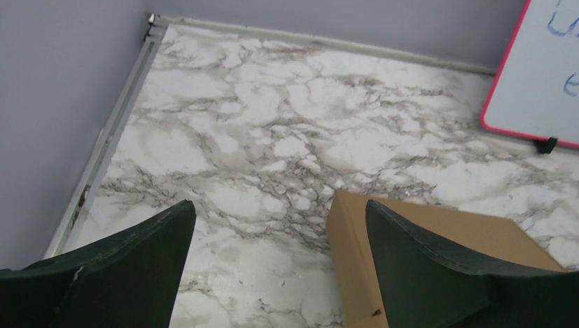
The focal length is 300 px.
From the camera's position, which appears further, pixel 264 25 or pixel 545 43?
pixel 264 25

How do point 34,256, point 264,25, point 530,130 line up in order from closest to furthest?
1. point 34,256
2. point 530,130
3. point 264,25

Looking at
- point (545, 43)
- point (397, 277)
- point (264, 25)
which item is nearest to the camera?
point (397, 277)

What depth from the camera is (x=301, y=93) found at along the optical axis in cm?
55.6

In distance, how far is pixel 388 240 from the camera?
114 millimetres

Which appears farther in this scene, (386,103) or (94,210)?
(386,103)

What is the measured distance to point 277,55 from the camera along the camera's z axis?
59.7cm

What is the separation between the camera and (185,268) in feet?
1.280

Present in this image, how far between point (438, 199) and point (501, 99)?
0.712 feet

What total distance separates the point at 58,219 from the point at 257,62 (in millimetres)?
412

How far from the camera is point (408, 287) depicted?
0.310 ft

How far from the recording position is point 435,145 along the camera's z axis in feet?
1.755

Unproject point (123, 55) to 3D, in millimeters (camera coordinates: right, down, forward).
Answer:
(-303, -199, 558)

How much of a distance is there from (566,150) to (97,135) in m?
0.847

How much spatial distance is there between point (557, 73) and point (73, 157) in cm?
78.9

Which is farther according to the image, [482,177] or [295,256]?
[482,177]

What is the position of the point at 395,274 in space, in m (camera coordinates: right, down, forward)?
(0.038, 0.039, 0.107)

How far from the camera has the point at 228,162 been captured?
47.0 centimetres

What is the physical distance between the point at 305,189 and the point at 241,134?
138 millimetres

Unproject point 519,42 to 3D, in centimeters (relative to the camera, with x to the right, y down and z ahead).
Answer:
(37.8, -20.0, 49.0)

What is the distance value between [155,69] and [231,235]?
1.101ft

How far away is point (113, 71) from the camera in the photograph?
533 millimetres

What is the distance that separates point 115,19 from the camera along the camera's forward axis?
52.1 centimetres
